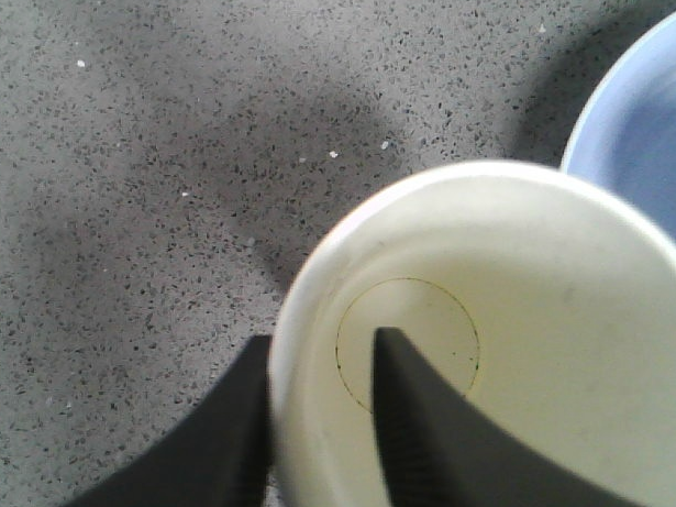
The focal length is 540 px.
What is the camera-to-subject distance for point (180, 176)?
239 mm

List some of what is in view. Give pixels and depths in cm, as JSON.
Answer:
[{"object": "cup", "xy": [511, 321], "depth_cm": 16.6}]

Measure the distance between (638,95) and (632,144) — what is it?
0.019 m

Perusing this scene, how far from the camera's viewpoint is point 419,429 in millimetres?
83

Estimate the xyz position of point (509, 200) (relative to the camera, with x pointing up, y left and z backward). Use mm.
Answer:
(11, -35, -114)

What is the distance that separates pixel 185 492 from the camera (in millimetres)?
64

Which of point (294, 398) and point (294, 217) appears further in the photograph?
point (294, 217)

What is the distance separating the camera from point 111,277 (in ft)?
0.769

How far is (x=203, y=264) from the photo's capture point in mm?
234

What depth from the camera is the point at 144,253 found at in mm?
235

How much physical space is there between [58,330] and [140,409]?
1.94 inches

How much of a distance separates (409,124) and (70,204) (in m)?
0.154

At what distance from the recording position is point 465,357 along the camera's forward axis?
197 millimetres

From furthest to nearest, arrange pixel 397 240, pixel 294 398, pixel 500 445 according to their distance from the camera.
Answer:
pixel 397 240
pixel 294 398
pixel 500 445

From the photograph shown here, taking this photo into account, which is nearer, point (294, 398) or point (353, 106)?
point (294, 398)

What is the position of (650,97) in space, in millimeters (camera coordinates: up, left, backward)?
(62, -123, -217)

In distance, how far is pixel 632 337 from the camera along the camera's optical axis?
0.385ft

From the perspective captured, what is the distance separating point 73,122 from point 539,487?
24.4 cm
